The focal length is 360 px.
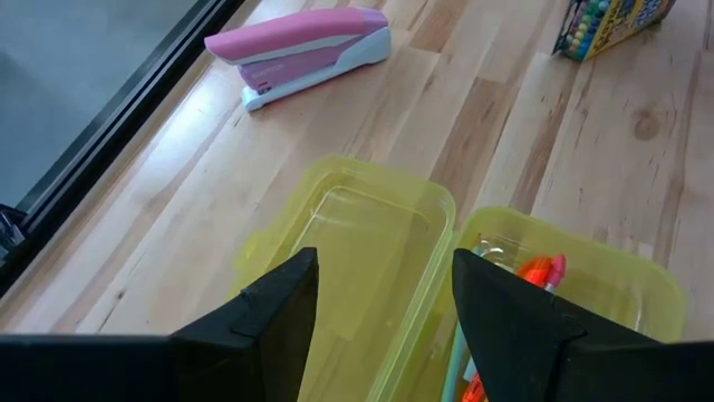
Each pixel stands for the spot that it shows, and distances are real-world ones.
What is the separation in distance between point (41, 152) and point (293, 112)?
195.2 centimetres

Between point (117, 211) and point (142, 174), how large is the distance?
1.75 inches

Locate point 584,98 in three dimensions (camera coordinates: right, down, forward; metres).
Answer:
(0.213, -0.100, 0.340)

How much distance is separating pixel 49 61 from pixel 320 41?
2.429 metres

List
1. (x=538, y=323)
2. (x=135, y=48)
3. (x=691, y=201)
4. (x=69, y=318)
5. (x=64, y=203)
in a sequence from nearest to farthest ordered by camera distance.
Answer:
(x=538, y=323)
(x=691, y=201)
(x=69, y=318)
(x=64, y=203)
(x=135, y=48)

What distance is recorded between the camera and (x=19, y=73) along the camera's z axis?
197.4cm

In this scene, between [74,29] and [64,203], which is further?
[74,29]

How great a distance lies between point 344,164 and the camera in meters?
0.347

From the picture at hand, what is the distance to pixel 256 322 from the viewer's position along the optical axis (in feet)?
0.205

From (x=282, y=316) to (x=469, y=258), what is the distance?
5.3 centimetres

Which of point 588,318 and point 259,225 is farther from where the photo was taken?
point 259,225

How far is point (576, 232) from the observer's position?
287 millimetres

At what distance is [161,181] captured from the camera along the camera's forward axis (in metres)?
0.371

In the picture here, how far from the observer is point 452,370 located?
25.9 centimetres

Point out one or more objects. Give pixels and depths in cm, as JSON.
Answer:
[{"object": "red-orange marker", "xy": [536, 271], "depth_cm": 26.8}]

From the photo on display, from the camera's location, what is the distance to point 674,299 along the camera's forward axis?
257mm

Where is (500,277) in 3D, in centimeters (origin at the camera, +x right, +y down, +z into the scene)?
(3.3, 1.7, 8.4)

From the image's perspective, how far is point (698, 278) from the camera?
0.262 meters
